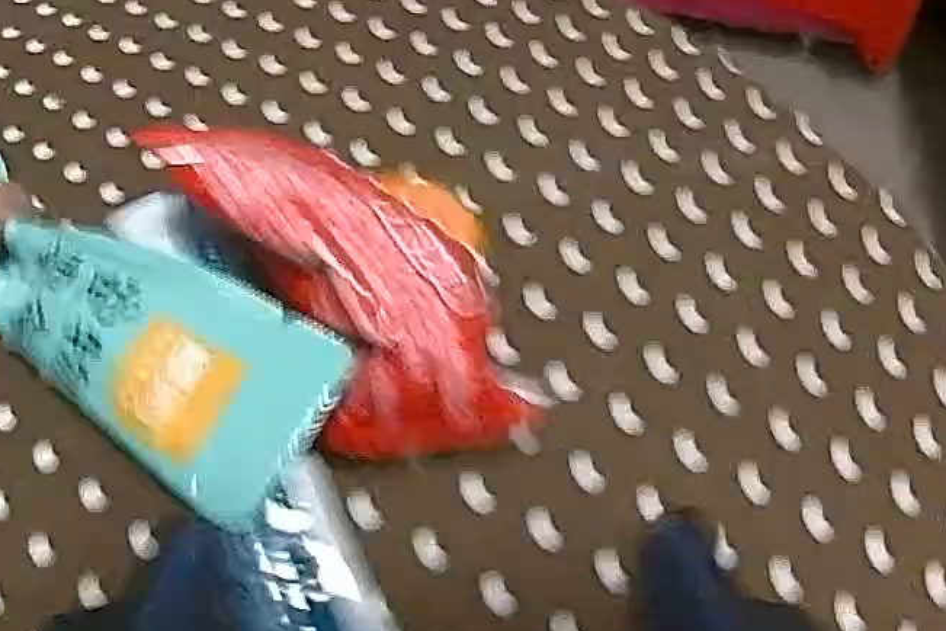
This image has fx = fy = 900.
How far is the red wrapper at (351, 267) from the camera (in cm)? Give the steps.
Real size ≈ 5.7 cm
Edge pixels: (266, 131), (464, 449)
Apparent size = √((464 − 266)² + (449 − 131)²) = 375 px
Distance = focal length × real size / apparent size = 900 × 5.7 / 375 = 13.7 cm
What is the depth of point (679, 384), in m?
0.141
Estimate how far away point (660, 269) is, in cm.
15.6
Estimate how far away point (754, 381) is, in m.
0.141
